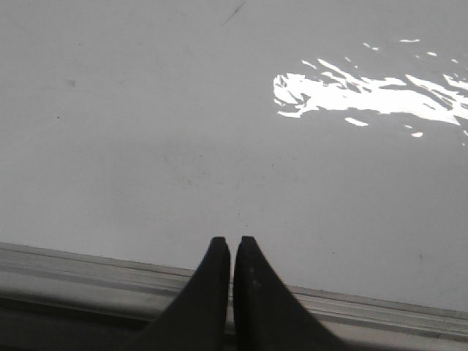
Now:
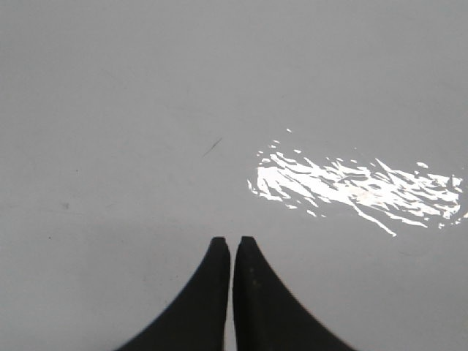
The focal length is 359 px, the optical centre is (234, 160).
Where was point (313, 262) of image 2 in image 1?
[353, 140]
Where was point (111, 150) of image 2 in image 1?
[117, 21]
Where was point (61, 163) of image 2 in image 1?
[62, 38]
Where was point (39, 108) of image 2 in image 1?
out of view
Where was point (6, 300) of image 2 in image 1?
[22, 184]
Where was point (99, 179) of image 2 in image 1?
[107, 55]
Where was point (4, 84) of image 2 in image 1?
out of view
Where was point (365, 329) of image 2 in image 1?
[410, 209]
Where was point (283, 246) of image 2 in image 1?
[318, 125]
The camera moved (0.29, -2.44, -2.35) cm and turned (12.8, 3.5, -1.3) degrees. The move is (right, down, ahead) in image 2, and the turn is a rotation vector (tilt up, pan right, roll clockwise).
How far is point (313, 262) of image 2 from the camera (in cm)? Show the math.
Match in image 1: (353, 140)
Lens distortion: small
Corrected for the turn = (353, 140) rotated by (-12.8, -3.5, 1.3) degrees = (330, 223)
Parallax in y = 223 - 262 = -39 px
Pixels from centre = 223 - 160 = 63 px
Depth = (focal length · move down - pixels from centre · move ahead) / parallax = (359 · (-2.44) - 63 · (-2.35)) / (-39) = (-875.96 - (-148.05)) / (-39) = -727.91 / (-39) = 18.7 cm
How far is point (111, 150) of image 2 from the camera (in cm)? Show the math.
Match in image 1: (117, 21)
Lens distortion: small
Corrected for the turn = (117, 21) rotated by (-12.8, -3.5, 1.3) degrees = (102, 103)
Parallax in y = 103 - 150 = -47 px
Pixels from centre = 103 - 160 = -57 px
Depth = (focal length · move down - pixels from centre · move ahead) / parallax = (359 · (-2.44) - (-57) · (-2.35)) / (-47) = (-875.96 - 133.95) / (-47) = -1009.91 / (-47) = 21.5 cm
